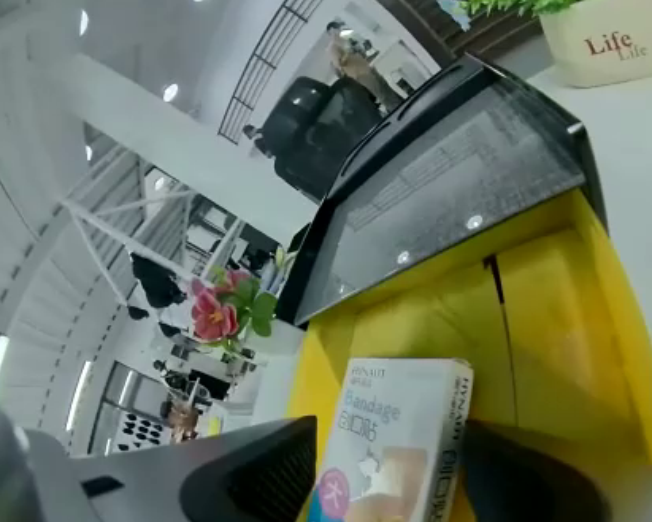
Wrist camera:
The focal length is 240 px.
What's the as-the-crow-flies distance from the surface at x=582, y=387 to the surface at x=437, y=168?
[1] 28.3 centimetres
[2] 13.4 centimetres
2
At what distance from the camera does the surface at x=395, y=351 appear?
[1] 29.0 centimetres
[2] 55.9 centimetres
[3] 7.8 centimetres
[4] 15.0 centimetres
4
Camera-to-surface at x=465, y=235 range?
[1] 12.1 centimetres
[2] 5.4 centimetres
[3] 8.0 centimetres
3
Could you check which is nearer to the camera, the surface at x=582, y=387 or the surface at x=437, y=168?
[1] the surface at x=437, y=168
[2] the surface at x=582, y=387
2
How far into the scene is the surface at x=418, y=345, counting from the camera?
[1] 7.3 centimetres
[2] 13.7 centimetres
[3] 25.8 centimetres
2
